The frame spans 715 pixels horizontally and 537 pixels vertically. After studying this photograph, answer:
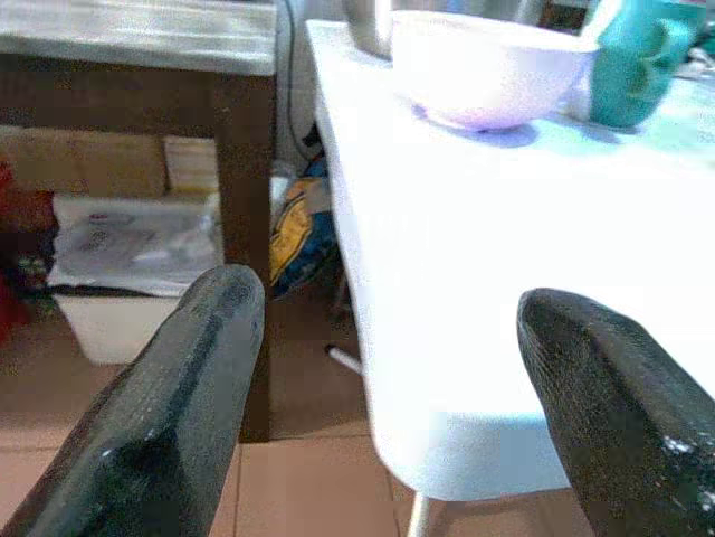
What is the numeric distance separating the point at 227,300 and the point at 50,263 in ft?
4.017

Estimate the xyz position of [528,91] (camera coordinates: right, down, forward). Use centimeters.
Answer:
(10.8, -11.4, 29.3)

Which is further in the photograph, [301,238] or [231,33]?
[301,238]

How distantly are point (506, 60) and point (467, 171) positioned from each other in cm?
7.5

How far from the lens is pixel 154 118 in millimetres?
497

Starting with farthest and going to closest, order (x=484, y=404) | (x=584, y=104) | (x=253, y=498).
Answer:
(x=253, y=498) > (x=584, y=104) > (x=484, y=404)

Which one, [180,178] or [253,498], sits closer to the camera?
[253,498]

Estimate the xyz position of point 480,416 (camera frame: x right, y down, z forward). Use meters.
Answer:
(0.033, 0.042, 0.127)

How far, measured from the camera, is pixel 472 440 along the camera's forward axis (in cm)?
13.1

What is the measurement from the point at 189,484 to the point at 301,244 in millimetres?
837

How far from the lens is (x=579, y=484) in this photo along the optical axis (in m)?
0.076

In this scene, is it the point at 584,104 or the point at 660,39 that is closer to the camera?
the point at 660,39

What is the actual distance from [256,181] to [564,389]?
513 mm

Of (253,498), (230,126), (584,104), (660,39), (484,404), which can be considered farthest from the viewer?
(253,498)

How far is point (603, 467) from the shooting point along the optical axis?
7.0cm

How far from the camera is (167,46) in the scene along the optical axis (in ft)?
1.444

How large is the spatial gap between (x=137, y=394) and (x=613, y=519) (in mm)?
72

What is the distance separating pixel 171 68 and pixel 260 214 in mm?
192

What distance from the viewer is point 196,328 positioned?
0.239 ft

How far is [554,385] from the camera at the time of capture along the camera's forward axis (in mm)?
85

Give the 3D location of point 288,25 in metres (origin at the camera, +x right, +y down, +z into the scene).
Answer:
(-0.173, -0.563, 1.055)

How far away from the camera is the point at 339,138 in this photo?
28.8 cm

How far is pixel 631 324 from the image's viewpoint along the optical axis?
7.7 centimetres
